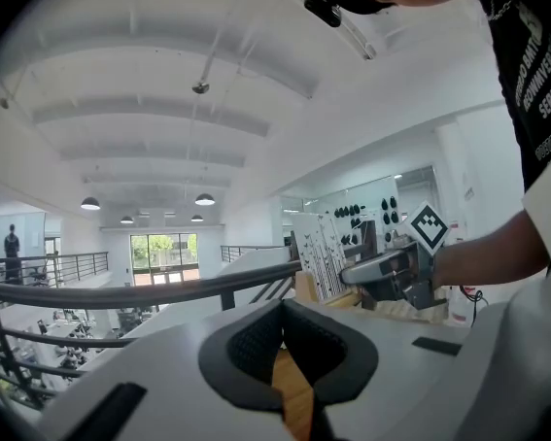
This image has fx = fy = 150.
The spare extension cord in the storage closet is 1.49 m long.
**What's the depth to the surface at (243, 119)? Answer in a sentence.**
The surface at (243, 119) sits about 2.98 meters away.

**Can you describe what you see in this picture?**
A wide-angle view from a gripper with dark jaws shows a bright white building with an arched ceiling, hanging lamps, a dark railing overlooking a lower floor, and a person's arm on the right beside a device with a black-and-white square marker.

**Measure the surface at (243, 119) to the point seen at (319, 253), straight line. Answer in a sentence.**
That's roughly 3.73 meters.

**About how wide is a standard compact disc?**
A standard compact disc is about 12 cm across.

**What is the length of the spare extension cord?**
1.49 m

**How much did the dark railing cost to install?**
I can't tell the railing's cost from a photo.

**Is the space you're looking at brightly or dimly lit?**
Brightly lit

